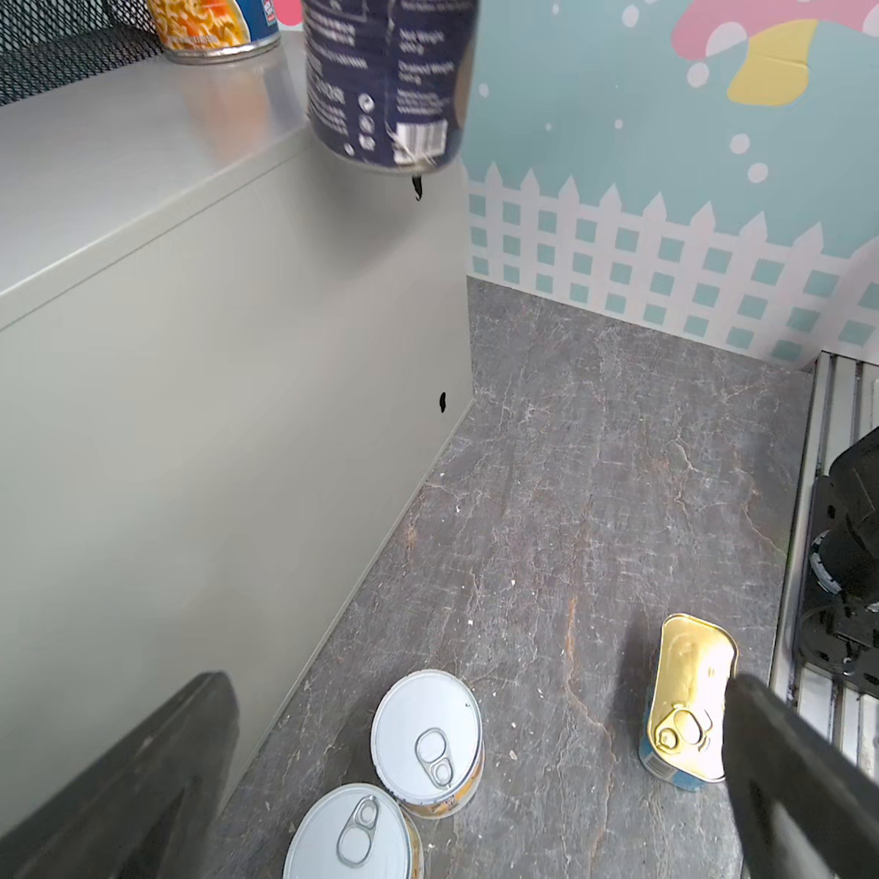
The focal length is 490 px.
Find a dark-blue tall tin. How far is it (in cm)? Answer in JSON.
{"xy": [392, 84], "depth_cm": 20.2}
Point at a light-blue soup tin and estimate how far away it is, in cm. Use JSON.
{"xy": [214, 28], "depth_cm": 33.4}
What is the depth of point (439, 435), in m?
0.54
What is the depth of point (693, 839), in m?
0.34
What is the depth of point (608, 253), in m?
0.71
